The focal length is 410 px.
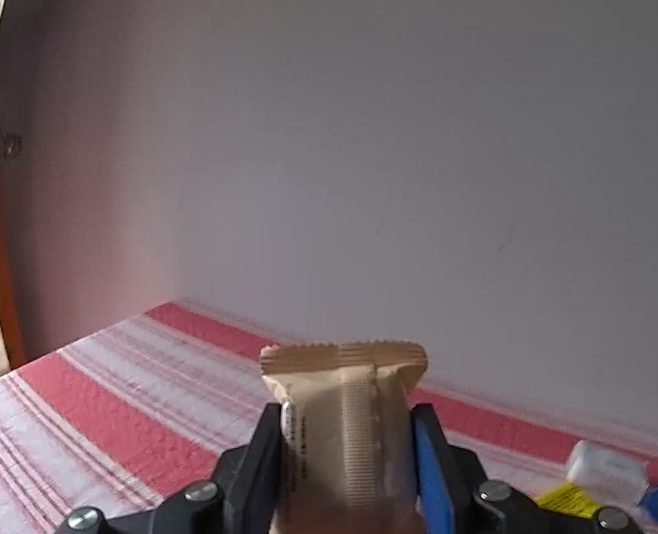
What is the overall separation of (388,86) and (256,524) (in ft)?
1.313

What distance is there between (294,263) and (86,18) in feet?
2.090

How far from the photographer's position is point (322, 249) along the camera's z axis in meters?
0.466

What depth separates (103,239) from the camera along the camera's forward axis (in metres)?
0.659

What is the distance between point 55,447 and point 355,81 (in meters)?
0.450

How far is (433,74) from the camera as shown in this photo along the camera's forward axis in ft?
1.183

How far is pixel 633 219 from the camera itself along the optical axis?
0.987ft

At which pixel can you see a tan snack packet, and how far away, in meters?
(346, 469), 0.090 meters

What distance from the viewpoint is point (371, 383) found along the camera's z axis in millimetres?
107

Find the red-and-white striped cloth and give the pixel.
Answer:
(61, 456)

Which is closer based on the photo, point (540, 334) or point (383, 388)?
point (383, 388)

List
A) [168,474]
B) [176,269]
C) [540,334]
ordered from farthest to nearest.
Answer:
1. [176,269]
2. [540,334]
3. [168,474]

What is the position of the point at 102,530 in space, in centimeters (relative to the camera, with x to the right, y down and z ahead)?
(-4.6, 5.0, 5.8)

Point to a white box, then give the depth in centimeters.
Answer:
[606,469], 22.7 centimeters

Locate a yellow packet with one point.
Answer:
[564,499]

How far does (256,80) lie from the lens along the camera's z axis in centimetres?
46.0

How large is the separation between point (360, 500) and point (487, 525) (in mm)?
33

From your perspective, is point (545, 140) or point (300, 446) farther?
point (545, 140)

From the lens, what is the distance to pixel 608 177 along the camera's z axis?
0.305 m

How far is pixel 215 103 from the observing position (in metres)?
0.496

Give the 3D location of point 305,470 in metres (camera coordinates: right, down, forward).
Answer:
(-0.006, 0.050, 0.092)
